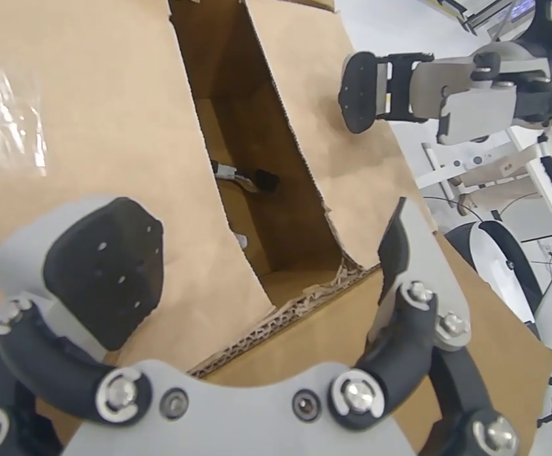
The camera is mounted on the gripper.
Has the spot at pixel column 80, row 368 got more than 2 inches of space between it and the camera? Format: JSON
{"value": true}

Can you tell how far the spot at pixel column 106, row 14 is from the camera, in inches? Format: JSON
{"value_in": 5.2}

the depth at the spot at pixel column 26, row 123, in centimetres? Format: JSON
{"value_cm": 10.4}

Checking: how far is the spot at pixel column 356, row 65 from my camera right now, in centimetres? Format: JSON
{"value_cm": 22.4}

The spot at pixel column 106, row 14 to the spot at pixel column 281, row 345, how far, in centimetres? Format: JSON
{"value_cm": 18.3}

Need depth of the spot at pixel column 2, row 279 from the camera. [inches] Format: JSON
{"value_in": 2.8}

